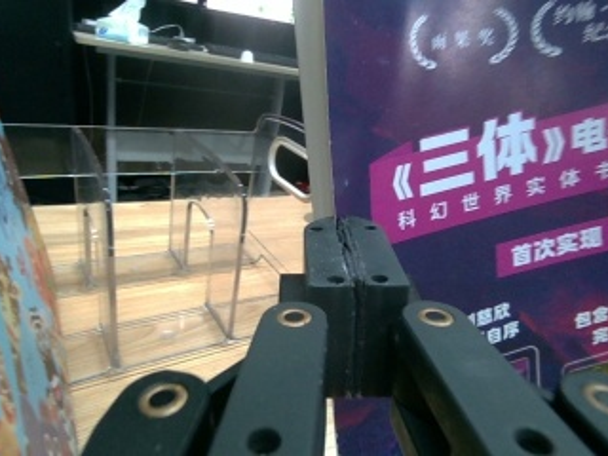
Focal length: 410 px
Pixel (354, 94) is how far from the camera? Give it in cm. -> 11.5 centimetres
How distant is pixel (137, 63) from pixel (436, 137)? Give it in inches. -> 71.6 inches
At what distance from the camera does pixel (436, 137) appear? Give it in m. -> 0.135 metres
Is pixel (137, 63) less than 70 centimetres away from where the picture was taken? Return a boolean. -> false
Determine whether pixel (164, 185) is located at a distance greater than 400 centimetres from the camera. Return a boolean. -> false
